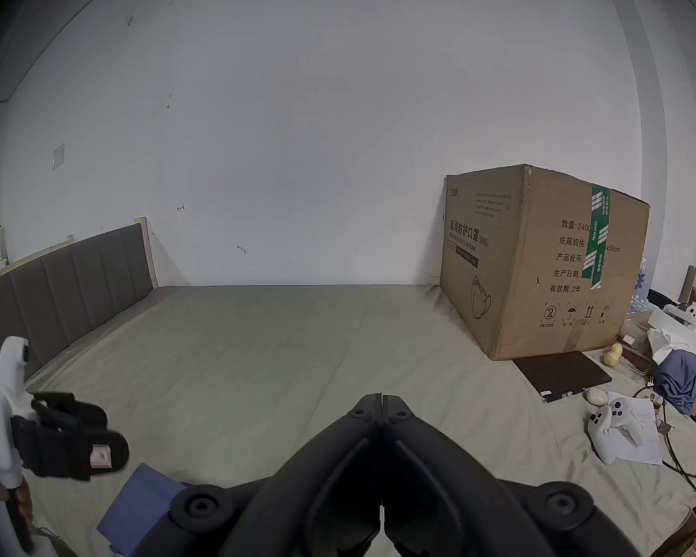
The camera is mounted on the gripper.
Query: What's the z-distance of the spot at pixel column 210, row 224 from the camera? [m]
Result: The spot at pixel column 210, row 224 sits about 1.142m away.
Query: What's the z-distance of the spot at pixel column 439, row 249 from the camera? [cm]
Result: Somewhere near 112.0cm.
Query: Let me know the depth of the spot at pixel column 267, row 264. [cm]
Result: Roughly 118.5cm.
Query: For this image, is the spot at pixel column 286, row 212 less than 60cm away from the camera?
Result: No
